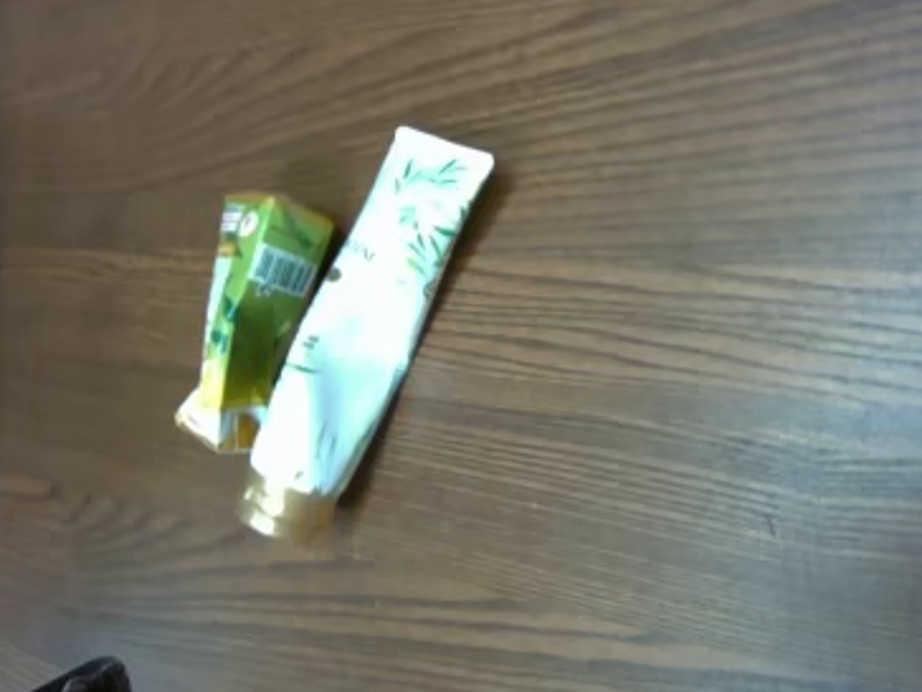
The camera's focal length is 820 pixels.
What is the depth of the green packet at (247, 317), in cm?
41.5
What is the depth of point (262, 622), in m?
0.472
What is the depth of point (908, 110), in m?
0.325
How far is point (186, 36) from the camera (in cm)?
51.8
